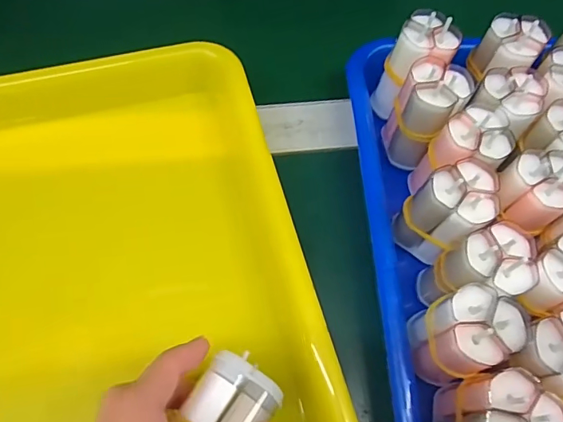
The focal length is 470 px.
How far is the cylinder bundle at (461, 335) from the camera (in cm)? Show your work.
Opposite edges: (414, 370), (527, 314)
Real size ≈ 6.0 cm
Size in the image = √((527 - 414)² + (370 - 314)²) = 126 px
Distance = focal length × real size / size in the image = 470 × 6.0 / 126 = 22.4 cm
